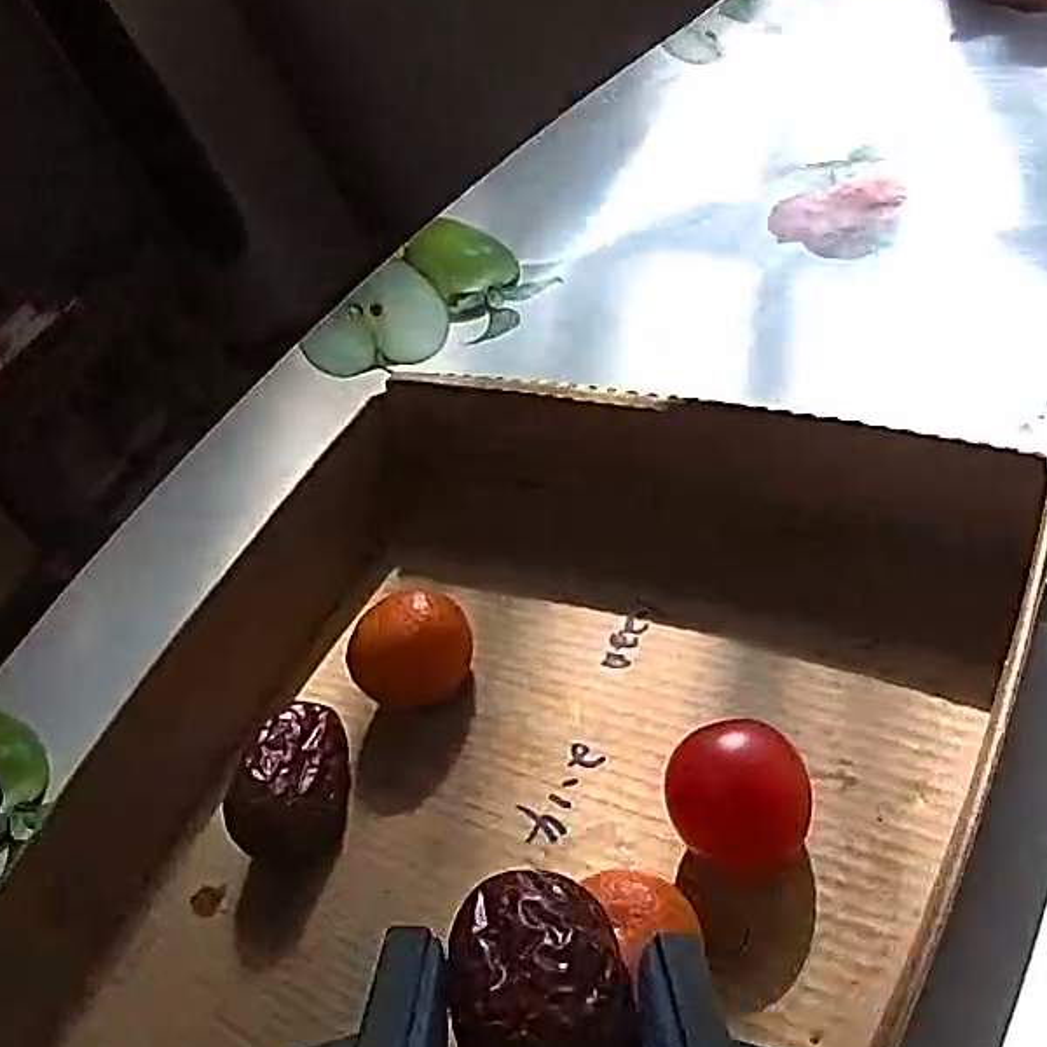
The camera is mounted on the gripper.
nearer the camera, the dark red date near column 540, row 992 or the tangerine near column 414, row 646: dark red date
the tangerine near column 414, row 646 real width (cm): 3
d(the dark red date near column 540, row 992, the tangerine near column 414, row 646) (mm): 156
